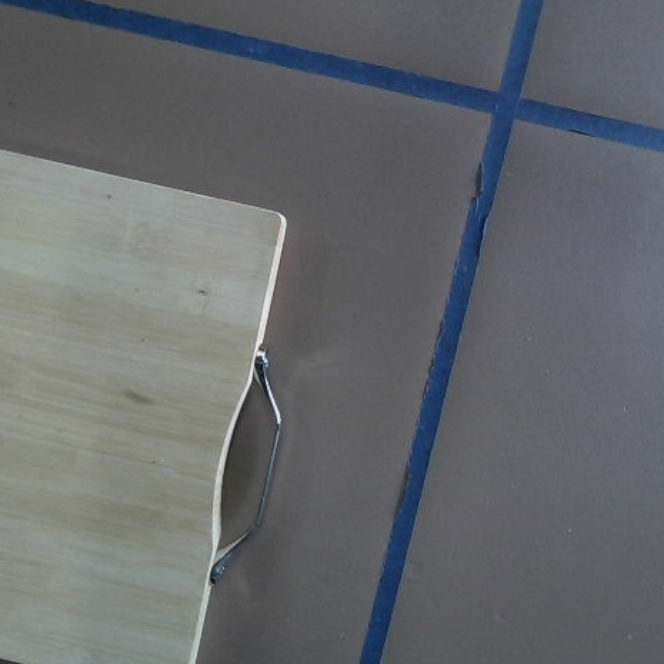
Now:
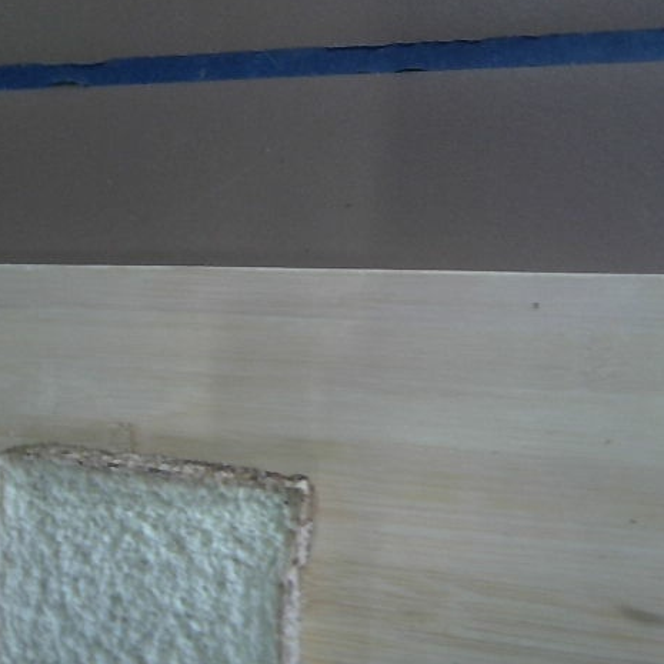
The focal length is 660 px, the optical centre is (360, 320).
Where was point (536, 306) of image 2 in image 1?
[109, 197]
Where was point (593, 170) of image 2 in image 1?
[170, 117]
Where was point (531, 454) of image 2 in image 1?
[89, 290]
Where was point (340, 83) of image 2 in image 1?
[15, 14]
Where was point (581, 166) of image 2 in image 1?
[164, 112]
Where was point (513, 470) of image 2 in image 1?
[75, 299]
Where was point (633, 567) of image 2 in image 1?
[137, 367]
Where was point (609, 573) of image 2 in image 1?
[122, 369]
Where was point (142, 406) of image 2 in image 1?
out of view
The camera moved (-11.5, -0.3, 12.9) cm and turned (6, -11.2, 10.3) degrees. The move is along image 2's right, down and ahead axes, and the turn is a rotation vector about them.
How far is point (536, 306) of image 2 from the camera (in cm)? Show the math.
In image 1: (109, 197)
Lens distortion: small
Without the rotation = (109, 197) rotated by (-6, 11.2, -10.3) degrees = (239, 304)
Disparity in x = 239 - 536 = -297 px
Pixels from centre = 239 - 360 = -121 px
Depth = (focal length * move right - pixels from centre * move ahead) / disparity = (660 * (-11.5) - (-121) * 12.9) / (-297) = (-7590 - (-1560.9)) / (-297) = -6029.1 / (-297) = 20.3 cm
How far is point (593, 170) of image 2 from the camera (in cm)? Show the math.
In image 1: (170, 117)
Lens distortion: small
Without the rotation = (170, 117) rotated by (-6, 11.2, -10.3) degrees = (281, 220)
Disparity in x = 281 - 593 = -312 px
Pixels from centre = 281 - 360 = -79 px
Depth = (focal length * move right - pixels from centre * move ahead) / disparity = (660 * (-11.5) - (-79) * 12.9) / (-312) = (-7590 - (-1019.1)) / (-312) = -6570.9 / (-312) = 21.1 cm
